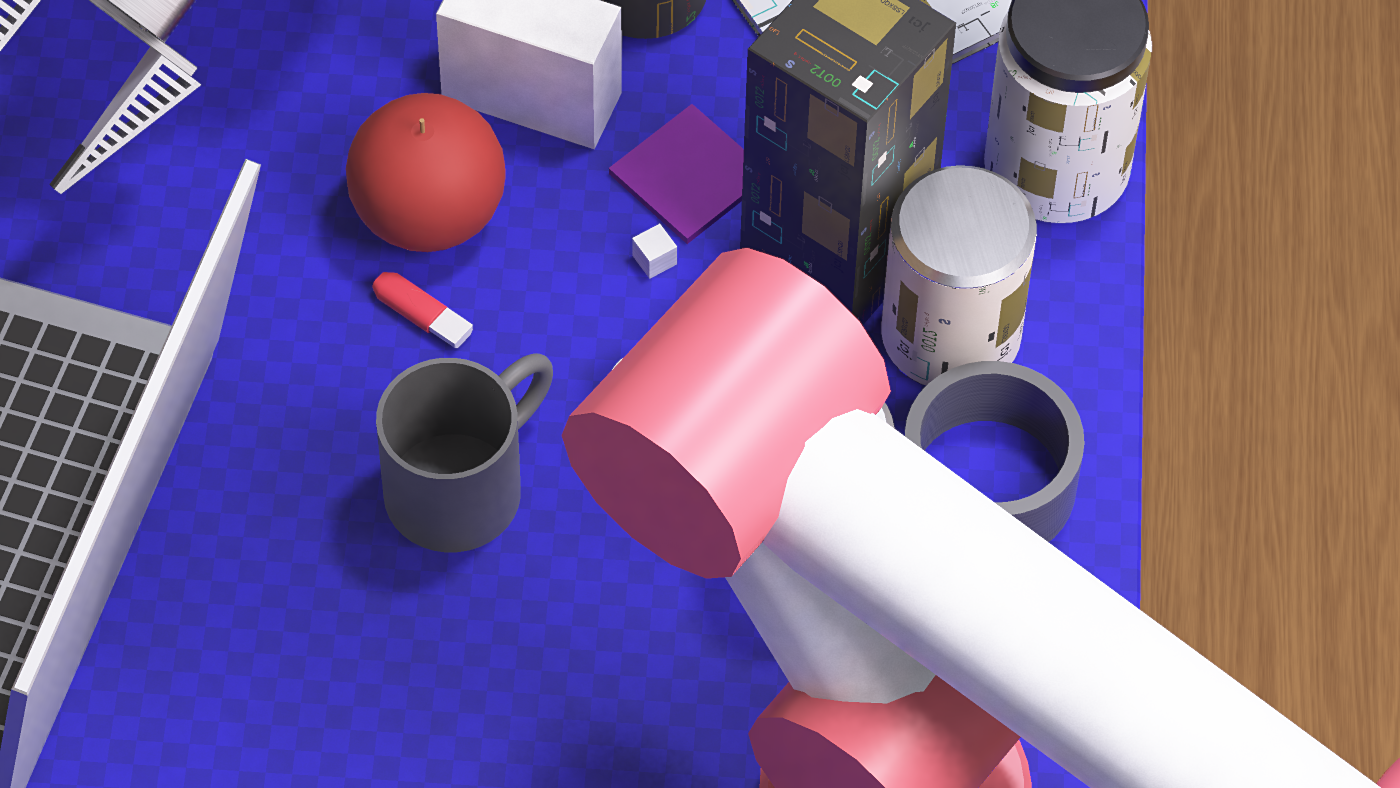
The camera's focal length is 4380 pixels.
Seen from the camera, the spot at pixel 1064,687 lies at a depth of 6.4 ft.
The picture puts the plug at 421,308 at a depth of 7.6 ft.
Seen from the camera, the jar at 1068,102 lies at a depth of 7.4 ft.
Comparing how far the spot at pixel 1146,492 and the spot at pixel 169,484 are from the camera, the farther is the spot at pixel 1146,492.
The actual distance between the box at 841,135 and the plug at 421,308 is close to 0.9 ft.
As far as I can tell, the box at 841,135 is 7.1 ft from the camera.
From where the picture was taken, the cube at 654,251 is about 7.6 ft away.
